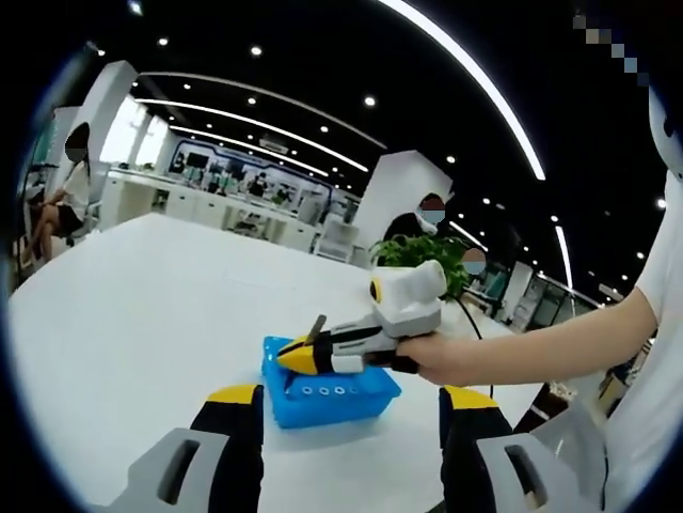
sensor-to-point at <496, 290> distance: 1.69 m
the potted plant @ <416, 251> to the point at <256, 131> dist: 5.42 m
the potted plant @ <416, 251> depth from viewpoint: 0.78 m
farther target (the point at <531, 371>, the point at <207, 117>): the point at <207, 117>
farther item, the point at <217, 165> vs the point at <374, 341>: the point at <217, 165>
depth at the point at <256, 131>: 4.15 m
